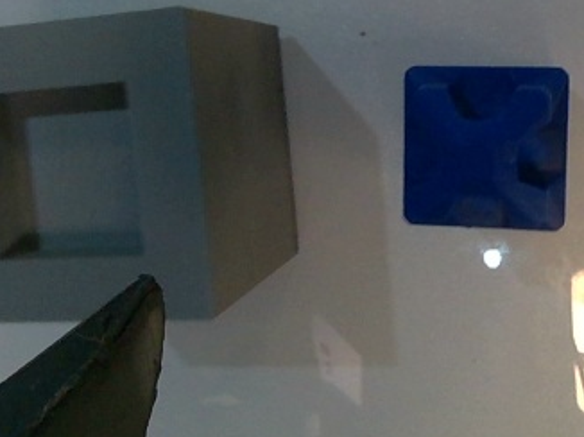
**Question:** How far would the fingers have to move in a straight line to touch the blue block? Round it. Reply in plain English.
**Answer:** Straight-line range from the fingertips to the blue block: 0.09m.

**Question:** How far does the arm still need to advance before the fingertips are even with the gray cube? Round it. Reply in plain English.
**Answer:** The forward offset of the gray cube from the gripper's fingertips along the gripper's axis is 0.11m.

**Question:** From the jaws, how far left or right is the gray cube? Round it. Reply in plain English.
**Answer:** The lateral move that lines the hand up with the gray cube is 0.10m to the left.

